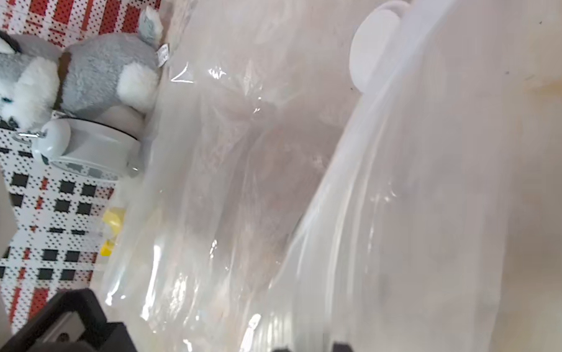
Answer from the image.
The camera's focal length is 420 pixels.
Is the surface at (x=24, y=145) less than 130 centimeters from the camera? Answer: Yes
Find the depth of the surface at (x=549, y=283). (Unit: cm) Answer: 15.9 centimeters
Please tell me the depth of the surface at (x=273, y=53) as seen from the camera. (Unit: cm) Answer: 36.0 centimeters
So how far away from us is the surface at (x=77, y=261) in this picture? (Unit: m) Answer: 0.765 meters
